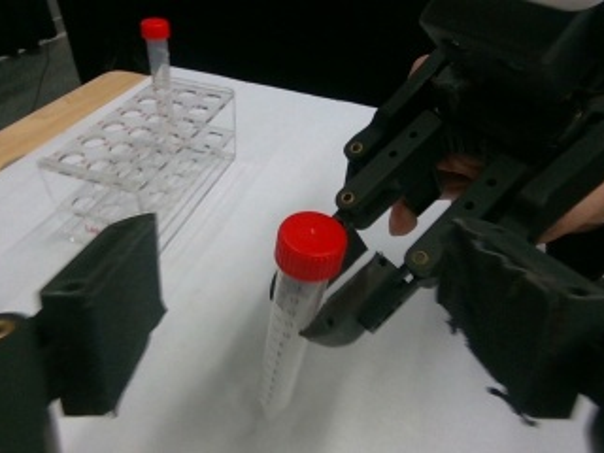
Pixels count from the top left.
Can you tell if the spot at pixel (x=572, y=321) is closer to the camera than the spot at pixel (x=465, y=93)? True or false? true
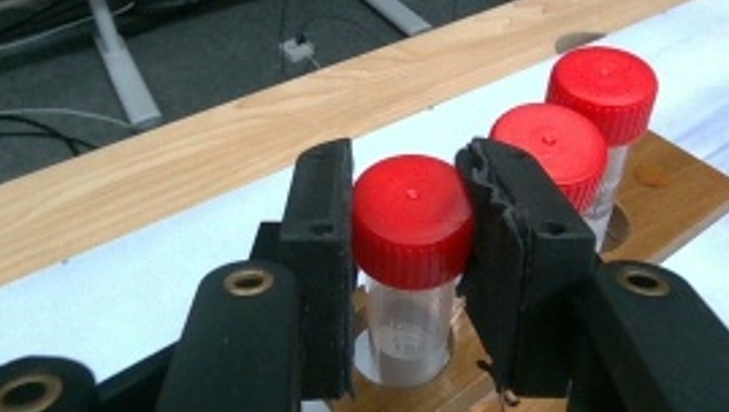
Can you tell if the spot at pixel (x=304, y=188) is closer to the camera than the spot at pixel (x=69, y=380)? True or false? false
